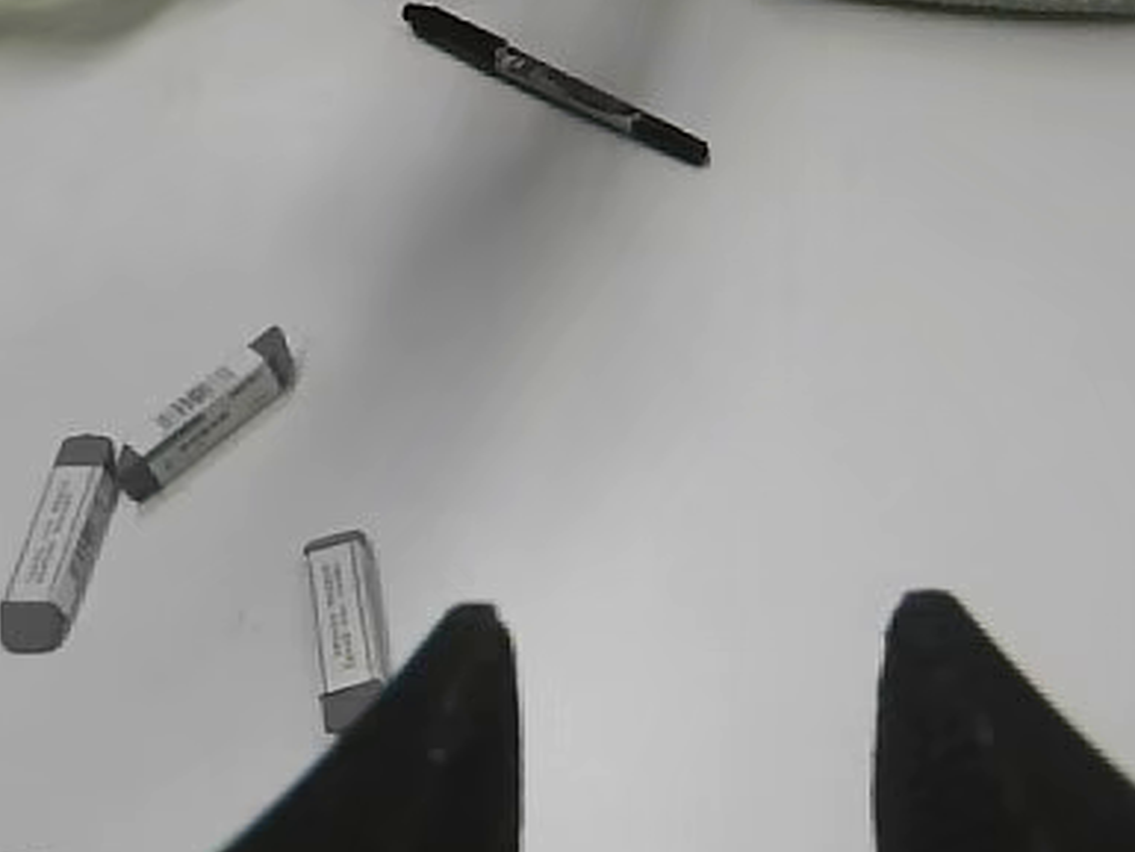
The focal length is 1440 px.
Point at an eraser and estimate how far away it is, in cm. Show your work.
Position in the image: (57, 555)
Edge pixels: (22, 652), (103, 437)
Span in pixels = √((103 − 22)² + (652 − 437)²) = 230 px
Actual span ≈ 6.4 cm
Distance from the camera = focal length × actual span ÷ span in pixels = 1440 × 6.4 ÷ 230 = 40.1 cm
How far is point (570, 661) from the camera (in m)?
0.37
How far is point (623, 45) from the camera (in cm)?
52.0
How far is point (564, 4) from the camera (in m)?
0.54
